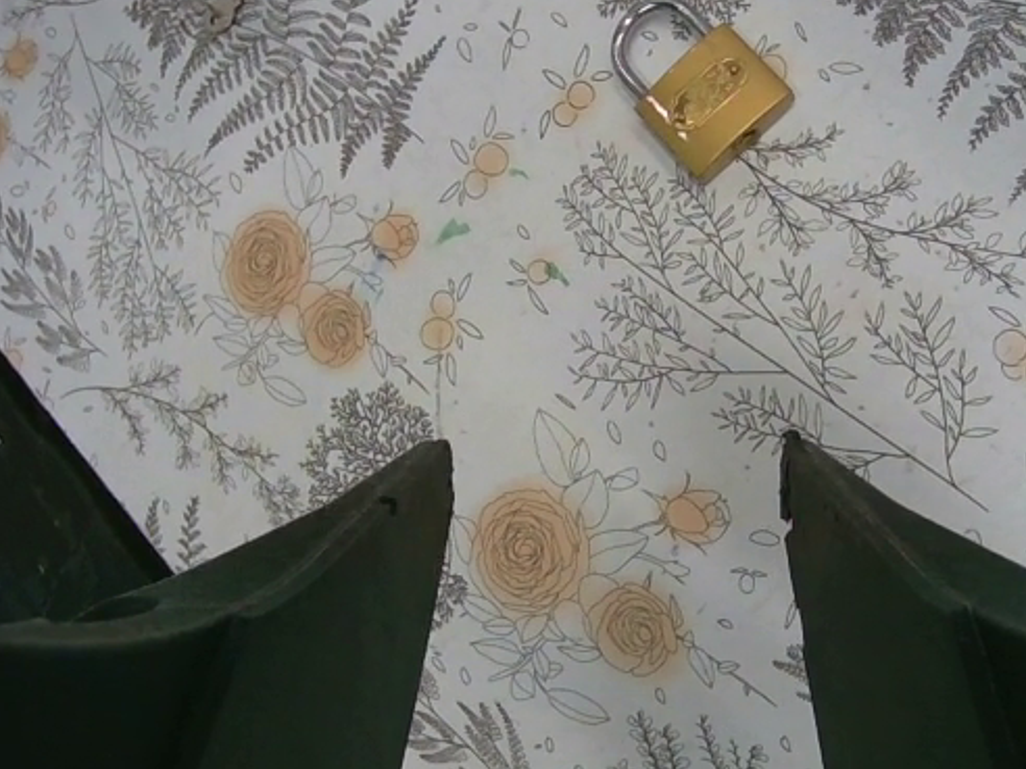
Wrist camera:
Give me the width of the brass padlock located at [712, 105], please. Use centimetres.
3.5 cm
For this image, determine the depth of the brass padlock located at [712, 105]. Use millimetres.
235 mm
